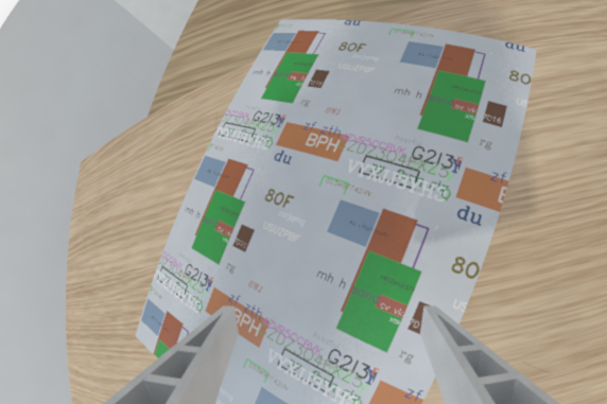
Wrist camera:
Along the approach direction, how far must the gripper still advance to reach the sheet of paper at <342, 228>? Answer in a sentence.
I'd say 8.0 cm.
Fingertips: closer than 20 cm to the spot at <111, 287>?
Nope.
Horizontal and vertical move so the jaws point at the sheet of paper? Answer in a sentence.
Go 0.7 cm right and 1.1 cm up.
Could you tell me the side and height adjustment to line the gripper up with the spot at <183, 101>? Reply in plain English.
13.6 cm left and 10.0 cm up in the end effector's frame.
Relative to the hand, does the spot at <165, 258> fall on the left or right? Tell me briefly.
Should be left.
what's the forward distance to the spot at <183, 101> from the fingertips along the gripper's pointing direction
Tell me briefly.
Still 19.8 cm.
